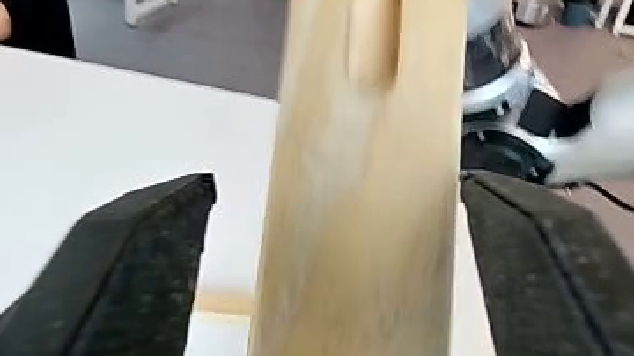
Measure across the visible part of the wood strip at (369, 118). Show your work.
True span ≈ 3.3 cm
Edges: (280, 113), (459, 125)
Span in the image = √((459 − 280)² + (125 − 113)²) = 179 px
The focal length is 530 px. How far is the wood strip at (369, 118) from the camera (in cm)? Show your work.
Distance from the camera = focal length × true span / span in the image = 530 × 3.3 / 179 = 9.8 cm
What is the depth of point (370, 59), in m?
0.10
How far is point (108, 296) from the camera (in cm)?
6.1
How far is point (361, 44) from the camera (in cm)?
10.0
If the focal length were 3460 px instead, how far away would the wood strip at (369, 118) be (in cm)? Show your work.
Distance from the camera = focal length × true span / span in the image = 3460 × 3.3 / 179 = 63.8 cm
